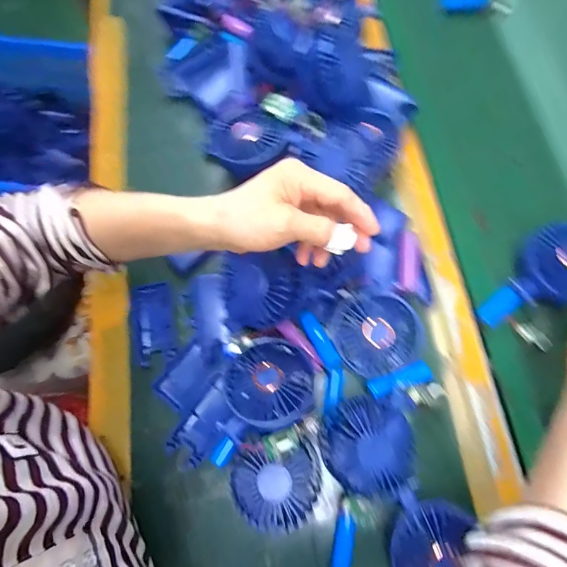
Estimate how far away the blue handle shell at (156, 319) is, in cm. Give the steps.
Edge pixels: (138, 286), (147, 366)
Physical span ≈ 9.3 cm
Span in the image = sqrt((147 - 138)^2 + (366 - 286)^2) = 81 px
Focal length ≈ 370 px
Depth = focal length * physical span / span in the image = 370 * 9.3 / 81 = 42.5 cm
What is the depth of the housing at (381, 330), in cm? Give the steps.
Edge pixels: (338, 351), (415, 311)
Physical span ≈ 9.0 cm
Span in the image = sqrt((415 - 338)^2 + (351 - 311)^2) = 87 px
Depth = focal length * physical span / span in the image = 370 * 9.0 / 87 = 38.3 cm
